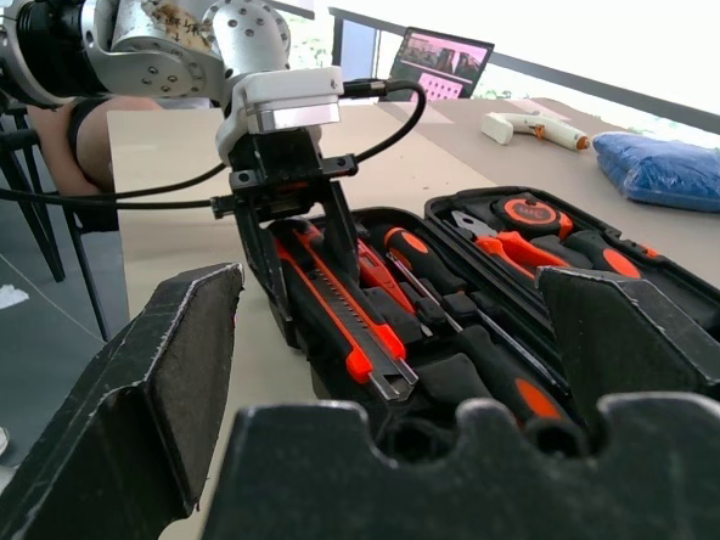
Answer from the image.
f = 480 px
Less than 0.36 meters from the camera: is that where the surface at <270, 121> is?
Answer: yep
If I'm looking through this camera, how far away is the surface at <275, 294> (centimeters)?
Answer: 26.9 centimeters
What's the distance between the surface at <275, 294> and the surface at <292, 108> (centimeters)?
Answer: 10.0 centimeters
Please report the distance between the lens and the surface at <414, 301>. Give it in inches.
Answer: 12.0 inches
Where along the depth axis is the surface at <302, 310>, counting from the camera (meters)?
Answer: 0.264 meters
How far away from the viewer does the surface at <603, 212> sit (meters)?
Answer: 0.507 meters
